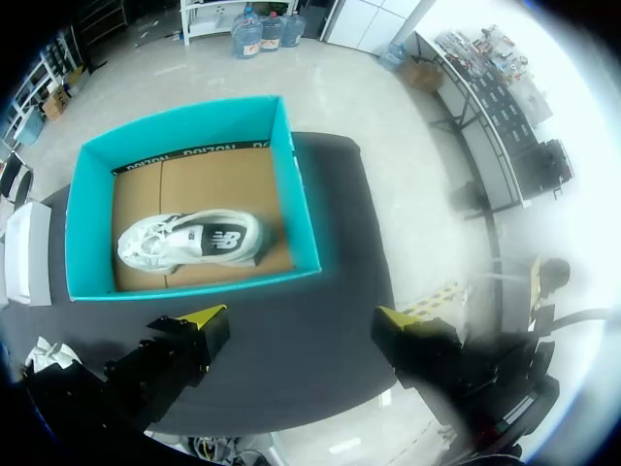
The spot at pixel column 152, row 233 sits 262 millimetres from the camera.
Seen from the camera, the shoebox at column 296, row 194 lies at a depth of 284 millimetres.
From where the picture was taken, the spot at pixel column 256, row 124 is about 341 millimetres away.
A straight line from the spot at pixel column 276, row 213 to the shoebox at column 296, row 194 would be 123 millimetres long.
The scene depth at the spot at pixel column 466, row 229 is 1631 millimetres.
The distance of the spot at pixel column 466, row 229 from the spot at pixel column 228, row 307 is about 2228 millimetres.
